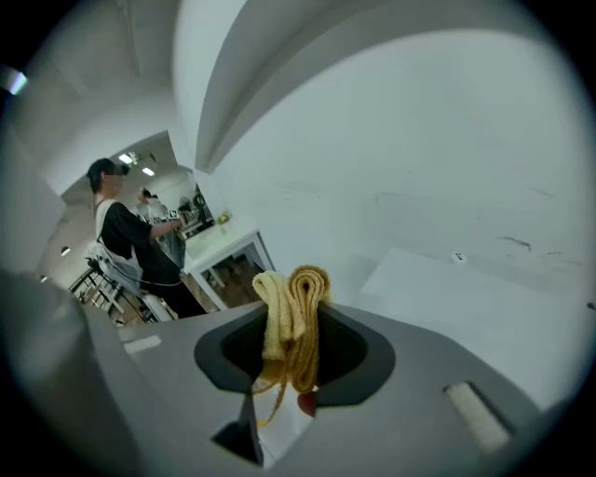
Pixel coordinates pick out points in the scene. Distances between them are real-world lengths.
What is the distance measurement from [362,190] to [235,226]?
1.21 metres

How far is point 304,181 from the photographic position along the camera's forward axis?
1.474 ft

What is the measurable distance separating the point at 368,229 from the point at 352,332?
0.34m

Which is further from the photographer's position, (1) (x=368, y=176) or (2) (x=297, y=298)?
(1) (x=368, y=176)

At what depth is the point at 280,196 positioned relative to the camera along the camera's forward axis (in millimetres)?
599

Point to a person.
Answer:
(120, 234)

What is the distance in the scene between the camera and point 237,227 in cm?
121.6

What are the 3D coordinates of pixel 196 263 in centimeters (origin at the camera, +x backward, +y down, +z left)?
(-83.1, 19.6, 69.1)

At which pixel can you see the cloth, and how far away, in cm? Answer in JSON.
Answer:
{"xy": [293, 316], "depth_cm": 8.0}

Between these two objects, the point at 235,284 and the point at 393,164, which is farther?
the point at 235,284

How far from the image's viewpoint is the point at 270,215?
30.80 inches

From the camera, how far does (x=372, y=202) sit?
307 mm

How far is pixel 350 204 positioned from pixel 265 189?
0.46m

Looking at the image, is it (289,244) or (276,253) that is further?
(276,253)

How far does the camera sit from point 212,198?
1749mm

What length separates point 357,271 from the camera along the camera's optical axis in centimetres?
45.6

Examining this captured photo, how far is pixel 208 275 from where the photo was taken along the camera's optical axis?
1.96 m

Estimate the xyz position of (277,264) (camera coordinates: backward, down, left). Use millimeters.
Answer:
(-1119, 240, 155)

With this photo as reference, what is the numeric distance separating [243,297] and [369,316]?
5.841ft
